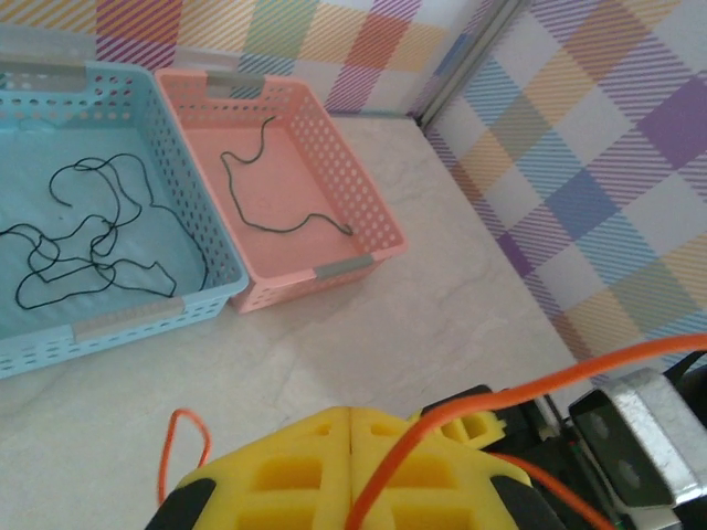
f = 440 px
Could you estimate how far the surface at (361, 186) is from the camera? Reply in plain English.
Around 21.9 inches.
How much more remote from the camera is the surface at (632, 178) than the surface at (29, 24)? Reply in plain English.
Something like 7.8 inches.
What's the z-distance of the surface at (461, 108) from the camera? Reply in plain English.
Maybe 33.3 inches.
For the surface at (612, 176) and the surface at (151, 473), which is farther from the camera? Reply in plain English.
The surface at (612, 176) is more distant.
